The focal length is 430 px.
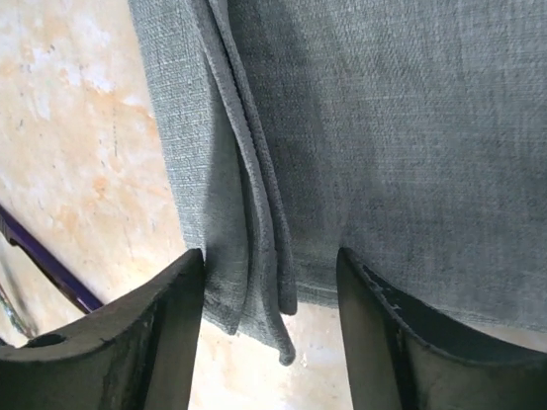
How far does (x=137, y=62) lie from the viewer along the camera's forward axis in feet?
0.587

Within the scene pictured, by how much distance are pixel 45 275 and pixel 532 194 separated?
29.1 centimetres

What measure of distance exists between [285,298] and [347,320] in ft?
0.081

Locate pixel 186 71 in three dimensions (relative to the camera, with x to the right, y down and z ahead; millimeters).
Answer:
(-28, -43, 136)

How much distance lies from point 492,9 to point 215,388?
8.49 inches

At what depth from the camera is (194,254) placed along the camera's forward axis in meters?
0.136

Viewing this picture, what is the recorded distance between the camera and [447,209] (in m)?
0.123

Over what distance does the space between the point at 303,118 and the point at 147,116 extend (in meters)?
0.081

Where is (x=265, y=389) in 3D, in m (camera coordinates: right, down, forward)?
(-0.004, 0.090, 0.209)

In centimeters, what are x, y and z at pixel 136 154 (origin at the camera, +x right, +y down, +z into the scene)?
(-6.4, -2.4, 20.1)

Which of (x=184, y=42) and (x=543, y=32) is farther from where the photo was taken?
(x=184, y=42)

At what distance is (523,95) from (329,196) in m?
0.064

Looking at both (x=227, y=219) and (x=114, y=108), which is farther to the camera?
(x=114, y=108)

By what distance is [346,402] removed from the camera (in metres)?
0.181

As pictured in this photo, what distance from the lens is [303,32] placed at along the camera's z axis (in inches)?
5.06

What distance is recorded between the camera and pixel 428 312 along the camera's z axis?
91mm

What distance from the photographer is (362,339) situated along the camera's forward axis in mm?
107

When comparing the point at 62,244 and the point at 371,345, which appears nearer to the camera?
the point at 371,345

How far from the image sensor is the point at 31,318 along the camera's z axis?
351 mm

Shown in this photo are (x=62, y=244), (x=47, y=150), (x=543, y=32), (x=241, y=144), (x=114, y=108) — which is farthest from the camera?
(x=62, y=244)

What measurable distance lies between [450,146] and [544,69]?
0.029 metres

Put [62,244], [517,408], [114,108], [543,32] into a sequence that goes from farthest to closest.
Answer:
[62,244] → [114,108] → [543,32] → [517,408]

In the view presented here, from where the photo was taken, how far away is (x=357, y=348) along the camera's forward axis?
11.4 centimetres
